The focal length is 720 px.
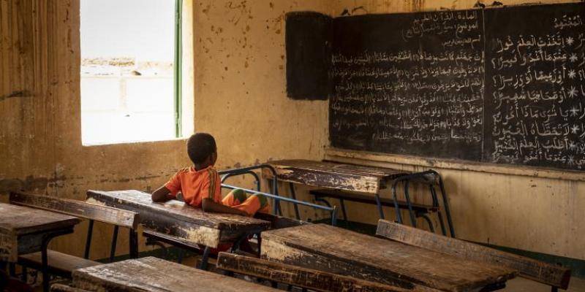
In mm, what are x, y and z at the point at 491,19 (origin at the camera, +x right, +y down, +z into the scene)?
(1595, -1015, 5801)

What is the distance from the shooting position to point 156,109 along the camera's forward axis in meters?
5.81

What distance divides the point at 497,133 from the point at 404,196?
3.60ft

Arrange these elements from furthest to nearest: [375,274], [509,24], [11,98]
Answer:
[509,24]
[11,98]
[375,274]

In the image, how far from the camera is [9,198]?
4.58 meters

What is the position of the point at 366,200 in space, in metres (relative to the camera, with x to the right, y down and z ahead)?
(0.64, 0.47, 6.26)

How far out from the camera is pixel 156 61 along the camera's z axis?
574 cm

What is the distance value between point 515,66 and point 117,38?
3.07 metres

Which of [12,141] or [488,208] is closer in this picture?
[12,141]

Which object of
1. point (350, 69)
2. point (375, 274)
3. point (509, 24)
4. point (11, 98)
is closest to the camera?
point (375, 274)

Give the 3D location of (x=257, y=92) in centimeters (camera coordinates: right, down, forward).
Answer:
(-31, -47, 634)

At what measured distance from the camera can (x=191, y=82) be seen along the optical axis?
575cm

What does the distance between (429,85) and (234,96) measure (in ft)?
5.47

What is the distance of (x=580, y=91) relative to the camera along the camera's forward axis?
17.7 feet

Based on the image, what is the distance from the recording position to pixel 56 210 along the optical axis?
420cm

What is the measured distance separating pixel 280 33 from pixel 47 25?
2286 millimetres

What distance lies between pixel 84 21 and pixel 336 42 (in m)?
2.57

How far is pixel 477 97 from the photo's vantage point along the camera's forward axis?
5910mm

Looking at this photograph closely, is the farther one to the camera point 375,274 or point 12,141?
point 12,141

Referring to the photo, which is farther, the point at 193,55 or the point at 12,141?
the point at 193,55

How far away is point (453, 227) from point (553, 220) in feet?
2.86

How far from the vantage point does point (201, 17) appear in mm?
5766

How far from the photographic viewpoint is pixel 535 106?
5.61 metres
